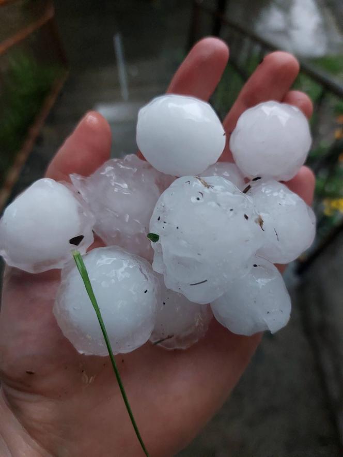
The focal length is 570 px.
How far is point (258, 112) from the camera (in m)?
0.213
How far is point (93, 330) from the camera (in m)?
0.180
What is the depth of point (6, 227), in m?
0.189
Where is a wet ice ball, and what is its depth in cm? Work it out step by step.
Position in the image: (203, 236)
Endpoints: (192, 301), (214, 176)
Size in pixels = sqrt((214 - 192)^2 + (301 - 176)^2) = 127 px
Real size ≈ 4.0 cm
Depth = focal length * real size / size in pixels = 570 * 4.0 / 127 = 18.0 cm
